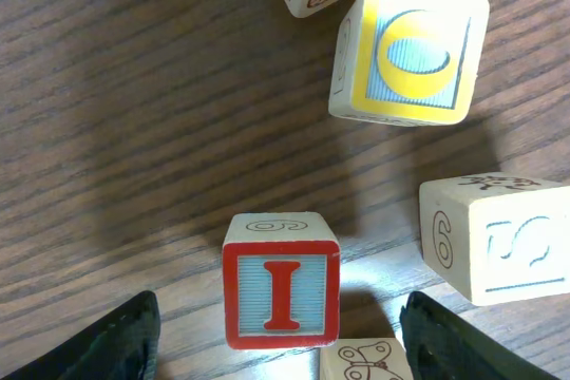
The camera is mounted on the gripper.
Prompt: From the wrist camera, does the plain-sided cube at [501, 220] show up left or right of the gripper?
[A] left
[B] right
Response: B

